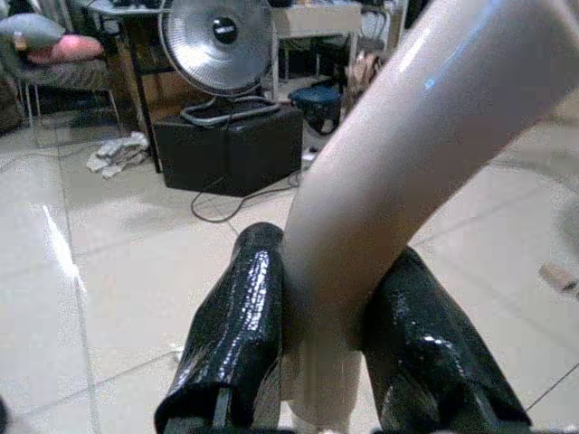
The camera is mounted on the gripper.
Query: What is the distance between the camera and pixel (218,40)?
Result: Approximately 131 cm.
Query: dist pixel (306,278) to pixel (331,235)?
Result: Approximately 1 cm.
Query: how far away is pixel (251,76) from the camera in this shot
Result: Approximately 140 cm.
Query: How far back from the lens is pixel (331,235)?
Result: Approximately 6 cm.
